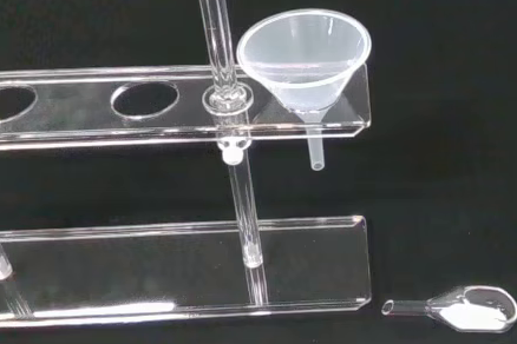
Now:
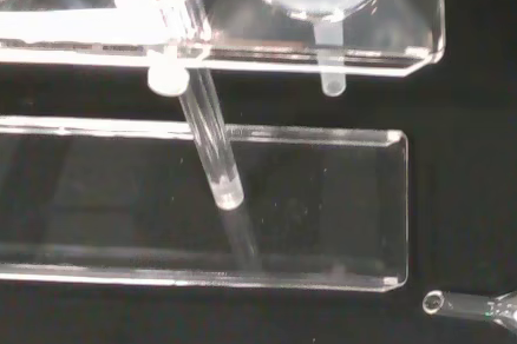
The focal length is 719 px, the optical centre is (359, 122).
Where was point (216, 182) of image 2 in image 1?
[246, 244]
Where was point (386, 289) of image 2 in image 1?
[358, 307]
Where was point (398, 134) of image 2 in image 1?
[359, 218]
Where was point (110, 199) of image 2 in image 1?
[175, 269]
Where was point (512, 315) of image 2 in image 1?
[438, 312]
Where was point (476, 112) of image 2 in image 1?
[409, 202]
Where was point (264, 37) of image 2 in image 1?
[281, 122]
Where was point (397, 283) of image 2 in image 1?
[364, 300]
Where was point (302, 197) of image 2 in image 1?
[300, 259]
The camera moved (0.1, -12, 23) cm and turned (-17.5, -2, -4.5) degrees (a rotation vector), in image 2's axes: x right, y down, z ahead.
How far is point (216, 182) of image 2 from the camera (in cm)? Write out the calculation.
Same point in image 1: (246, 244)
Lens distortion: small
Without the rotation = (246, 244) rotated by (17.5, 2, 4.5) degrees = (272, 15)
Disparity in y = 15 - 182 = -167 px
Pixels from centre = 15 - 122 = -107 px
Depth = (focal length * move down - pixels from centre * move ahead) / disparity = (719 * (-12) - (-107) * 23) / (-167) = (-8628 - (-2461)) / (-167) = -6167 / (-167) = 36.9 cm
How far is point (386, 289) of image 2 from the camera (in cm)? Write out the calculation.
Same point in image 1: (358, 307)
Lens distortion: small
Without the rotation = (358, 307) rotated by (17.5, 2, 4.5) degrees = (377, 84)
Disparity in y = 84 - 289 = -205 px
Pixels from centre = 84 - 122 = -38 px
Depth = (focal length * move down - pixels from centre * move ahead) / disparity = (719 * (-12) - (-38) * 23) / (-205) = (-8628 - (-874)) / (-205) = -7754 / (-205) = 37.8 cm
